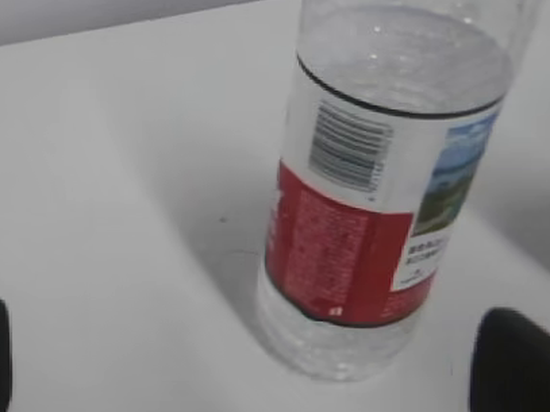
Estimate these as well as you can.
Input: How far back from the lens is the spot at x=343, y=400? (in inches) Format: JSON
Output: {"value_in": 10.3}
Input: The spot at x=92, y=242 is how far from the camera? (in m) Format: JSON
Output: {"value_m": 0.292}
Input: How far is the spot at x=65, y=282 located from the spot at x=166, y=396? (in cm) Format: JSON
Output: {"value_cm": 6.6}
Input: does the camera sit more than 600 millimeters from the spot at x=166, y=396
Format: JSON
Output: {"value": false}
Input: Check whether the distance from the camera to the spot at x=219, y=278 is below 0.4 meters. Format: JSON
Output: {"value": true}
